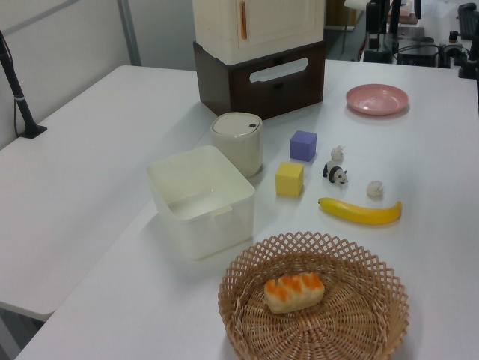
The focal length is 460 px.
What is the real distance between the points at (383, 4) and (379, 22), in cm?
4.1
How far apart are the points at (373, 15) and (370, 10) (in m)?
0.013
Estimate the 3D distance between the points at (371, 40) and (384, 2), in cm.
8.0
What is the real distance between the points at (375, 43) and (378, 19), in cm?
6.1
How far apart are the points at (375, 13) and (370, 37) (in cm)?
5.7
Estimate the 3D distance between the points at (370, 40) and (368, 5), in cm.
7.8
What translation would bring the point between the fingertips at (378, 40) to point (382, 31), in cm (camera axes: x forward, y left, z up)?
2.7, -1.9, 2.8
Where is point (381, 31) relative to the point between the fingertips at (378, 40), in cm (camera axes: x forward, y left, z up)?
2.8, -1.6, 3.0
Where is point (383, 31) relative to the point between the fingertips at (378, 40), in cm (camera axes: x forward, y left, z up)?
2.7, -2.0, 2.8
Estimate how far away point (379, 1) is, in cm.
96.3
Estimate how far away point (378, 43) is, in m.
1.005
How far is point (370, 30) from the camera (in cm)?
97.1
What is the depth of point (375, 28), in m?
0.967
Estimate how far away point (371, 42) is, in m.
1.003
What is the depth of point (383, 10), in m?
0.979
